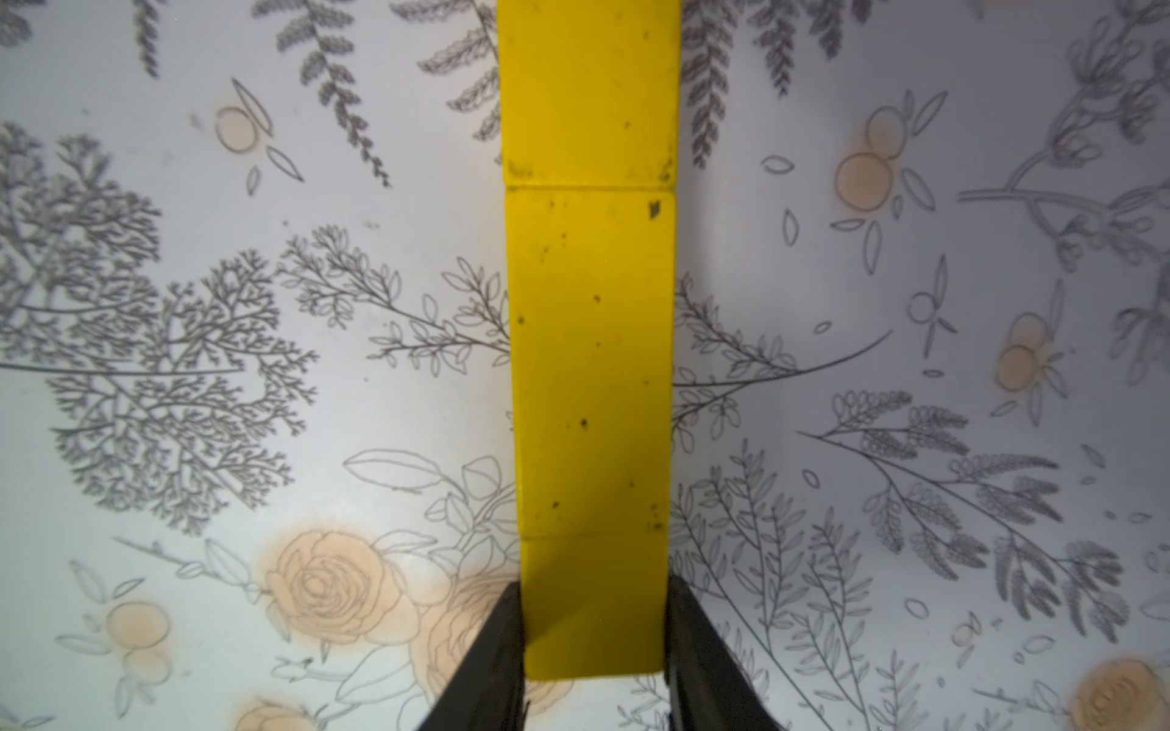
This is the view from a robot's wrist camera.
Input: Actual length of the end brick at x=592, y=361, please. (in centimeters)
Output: 9.0 cm
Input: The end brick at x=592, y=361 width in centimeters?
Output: 2.9 cm
